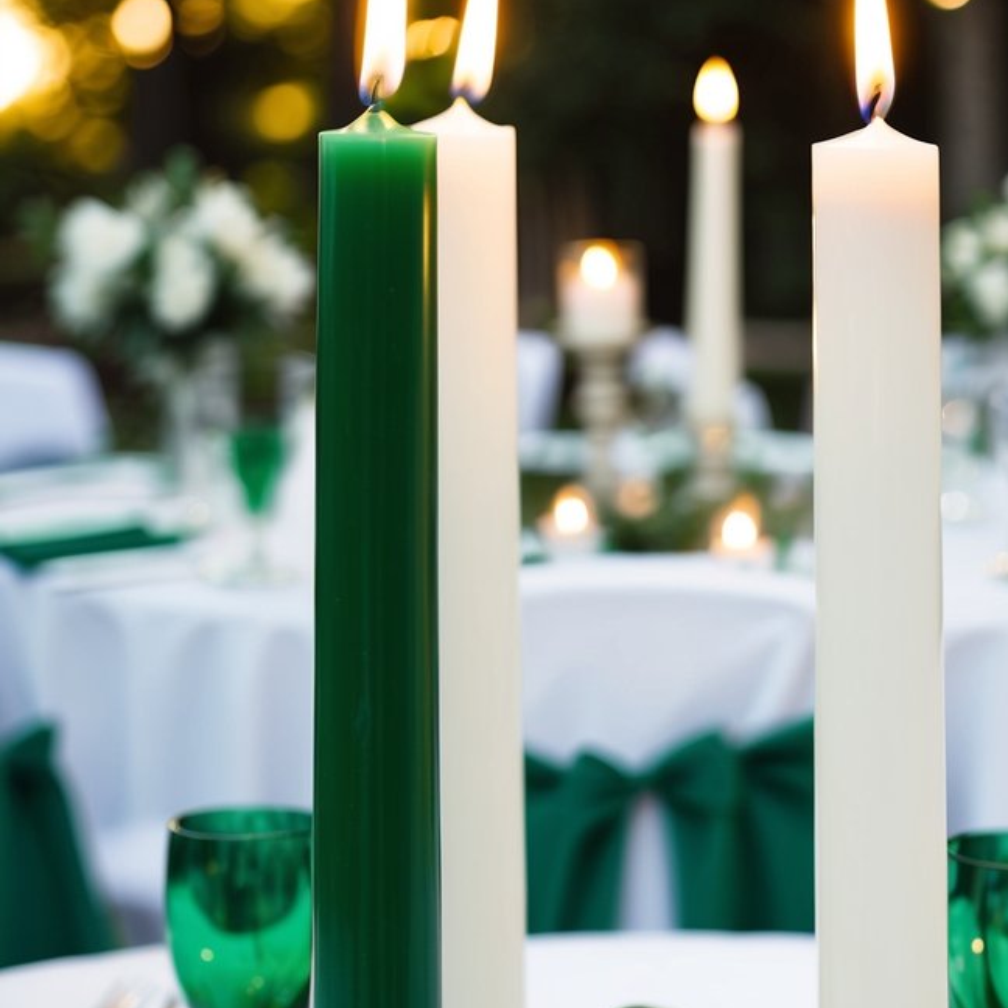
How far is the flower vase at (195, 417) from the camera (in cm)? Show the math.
Endpoints: (199, 350), (199, 497)
Real size ≈ 23.5 cm
Apparent size = 497 - 350 = 147 px
Focal length ≈ 2100 px
Distance from the camera = focal length × real size / apparent size = 2100 × 23.5 / 147 = 335.7 cm
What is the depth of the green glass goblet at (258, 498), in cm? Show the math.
Endpoints: (258, 424), (258, 579)
Real size ≈ 19.9 cm
Apparent size = 579 - 424 = 155 px
Distance from the camera = focal length × real size / apparent size = 2100 × 19.9 / 155 = 269.6 cm
